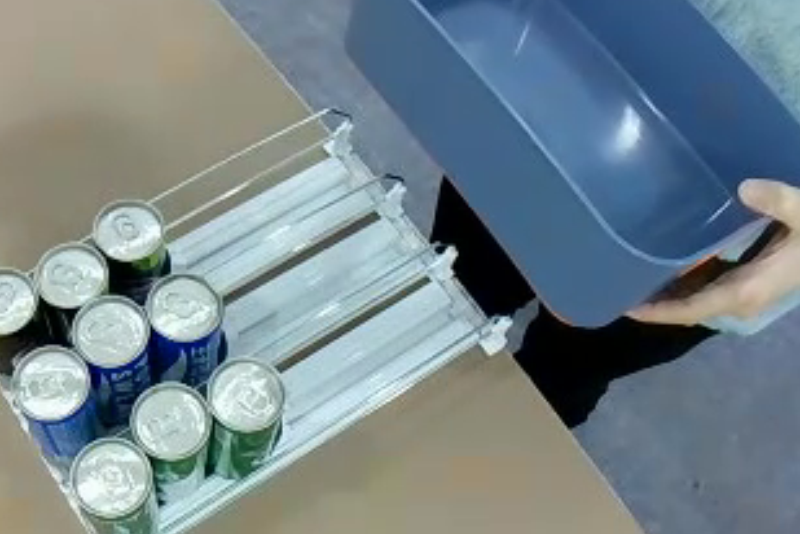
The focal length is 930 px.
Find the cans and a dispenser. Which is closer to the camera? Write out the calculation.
Cans: pixel (115, 387), depth ≈ 61.8 cm
Dispenser: pixel (345, 263), depth ≈ 79.6 cm
Depths: 61.8 < 79.6
Closer: cans
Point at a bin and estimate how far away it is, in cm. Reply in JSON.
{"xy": [565, 92], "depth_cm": 61.3}
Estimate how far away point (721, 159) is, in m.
0.578
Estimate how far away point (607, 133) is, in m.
0.603
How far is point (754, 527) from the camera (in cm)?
174.5
